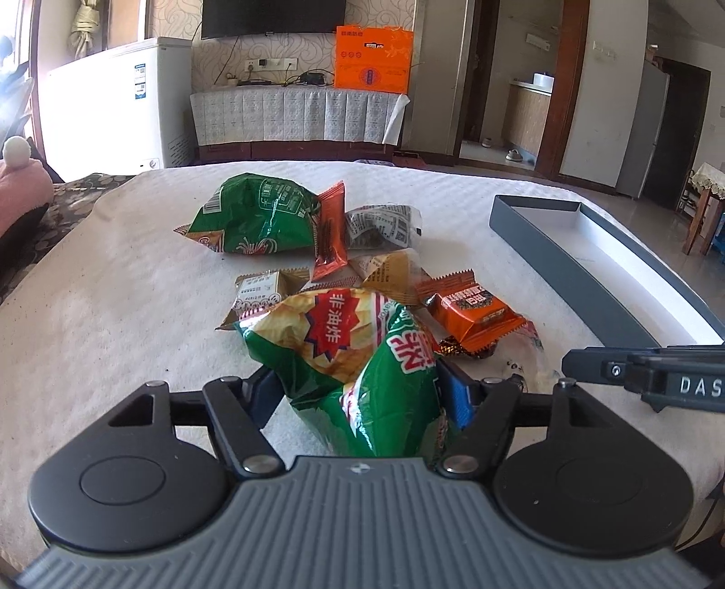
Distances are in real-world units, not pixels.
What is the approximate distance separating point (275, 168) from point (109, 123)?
1646 millimetres

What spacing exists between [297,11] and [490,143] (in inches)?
99.10

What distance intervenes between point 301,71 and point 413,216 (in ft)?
6.853

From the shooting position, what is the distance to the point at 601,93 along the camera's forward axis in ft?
6.606

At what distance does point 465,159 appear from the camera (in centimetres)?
257.3

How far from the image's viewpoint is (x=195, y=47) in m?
1.646

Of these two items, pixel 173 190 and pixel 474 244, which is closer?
pixel 474 244

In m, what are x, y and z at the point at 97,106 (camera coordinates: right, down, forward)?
(-1.471, -0.983, 1.244)

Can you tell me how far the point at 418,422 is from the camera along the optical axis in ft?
0.349

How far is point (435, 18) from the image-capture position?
1702 mm

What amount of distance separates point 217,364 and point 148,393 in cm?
12.3

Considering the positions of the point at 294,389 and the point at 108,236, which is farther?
the point at 108,236

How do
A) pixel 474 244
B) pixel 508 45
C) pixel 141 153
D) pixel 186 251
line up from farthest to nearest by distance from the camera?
1. pixel 508 45
2. pixel 141 153
3. pixel 474 244
4. pixel 186 251

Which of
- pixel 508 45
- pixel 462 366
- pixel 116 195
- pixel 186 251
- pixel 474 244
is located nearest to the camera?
pixel 462 366

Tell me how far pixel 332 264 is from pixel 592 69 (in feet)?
10.112

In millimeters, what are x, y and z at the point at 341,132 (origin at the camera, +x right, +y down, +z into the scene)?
(-115, -860, 1789)

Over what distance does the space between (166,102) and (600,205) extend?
123.90 inches

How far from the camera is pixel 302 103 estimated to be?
165.5cm

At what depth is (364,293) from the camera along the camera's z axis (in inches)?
5.65

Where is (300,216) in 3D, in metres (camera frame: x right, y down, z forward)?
(-0.052, -0.057, 0.281)

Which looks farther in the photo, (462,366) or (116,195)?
(116,195)

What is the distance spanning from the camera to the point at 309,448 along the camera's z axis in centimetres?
16.1

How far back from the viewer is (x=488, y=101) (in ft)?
10.507
